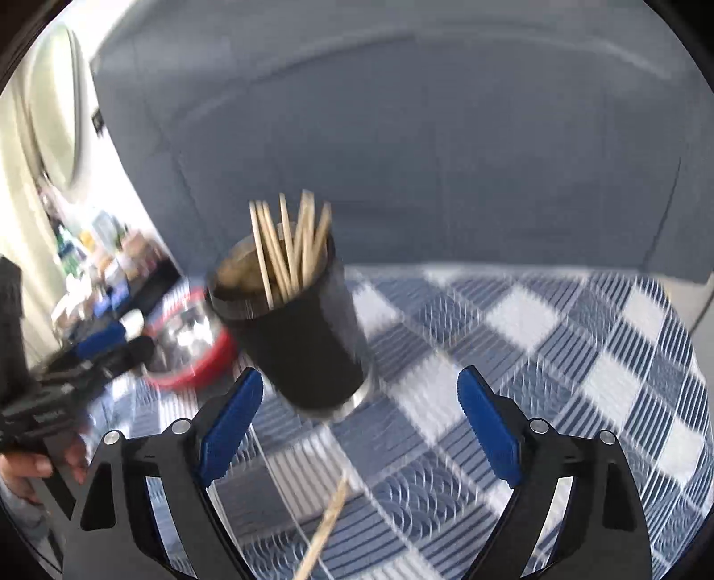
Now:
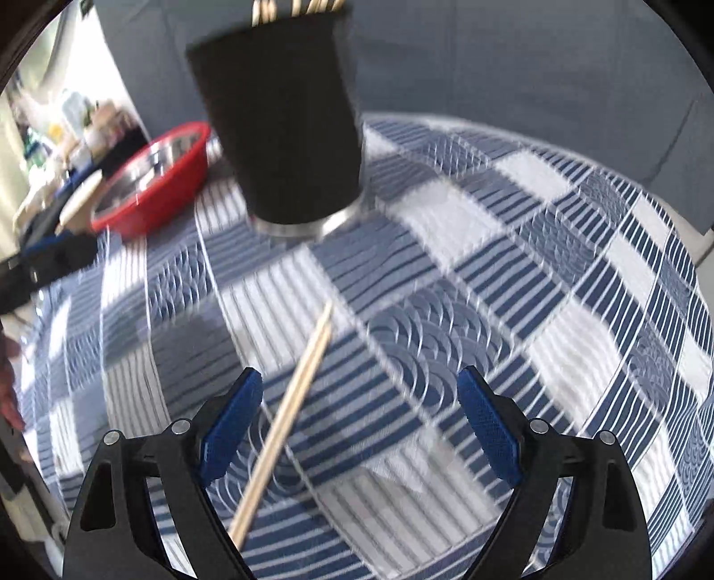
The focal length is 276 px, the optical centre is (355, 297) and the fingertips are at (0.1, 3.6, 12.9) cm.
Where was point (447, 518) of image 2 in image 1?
out of view
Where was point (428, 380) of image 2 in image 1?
[412, 522]
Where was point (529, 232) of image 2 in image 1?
[508, 391]
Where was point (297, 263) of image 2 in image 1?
[321, 439]
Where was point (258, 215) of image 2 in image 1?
[288, 401]
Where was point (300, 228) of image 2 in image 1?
[321, 413]
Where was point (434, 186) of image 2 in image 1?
[428, 362]
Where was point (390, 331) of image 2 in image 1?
[386, 493]
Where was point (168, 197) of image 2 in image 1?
[211, 370]
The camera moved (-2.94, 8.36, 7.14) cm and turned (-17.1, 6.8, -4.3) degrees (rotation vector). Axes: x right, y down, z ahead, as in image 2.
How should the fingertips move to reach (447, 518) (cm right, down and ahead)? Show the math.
Same point in image 1: out of view, so can't triangulate
Estimated depth ≈ 10.5 cm
Right of the camera ≈ 4.9 cm
Down from the camera ≈ 11.7 cm
Offset = (right, down, depth) - fingertips = (4.9, 11.7, 10.5) - (0.1, 3.6, 12.9) = (4.8, 8.1, -2.4) cm
Between the fingers? no
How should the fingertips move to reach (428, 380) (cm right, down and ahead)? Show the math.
Same point in image 1: (412, 522)
Lens distortion: too large to triangulate
Estimated depth ≈ 14.6 cm
Right of the camera ≈ 4.1 cm
Down from the camera ≈ 4.6 cm
Offset = (right, down, depth) - fingertips = (4.1, 4.6, 14.6) - (0.1, 3.6, 12.9) = (4.0, 1.0, 1.7) cm
Between the fingers? maybe
